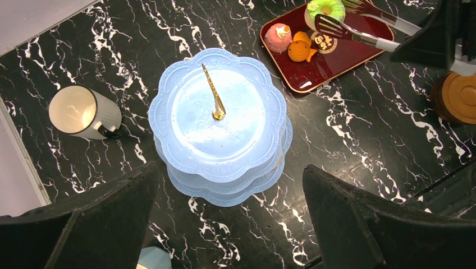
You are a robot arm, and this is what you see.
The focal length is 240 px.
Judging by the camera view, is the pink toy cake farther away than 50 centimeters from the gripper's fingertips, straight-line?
No.
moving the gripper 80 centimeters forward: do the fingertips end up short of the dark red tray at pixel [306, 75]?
No.
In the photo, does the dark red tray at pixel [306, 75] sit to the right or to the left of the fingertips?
Right.
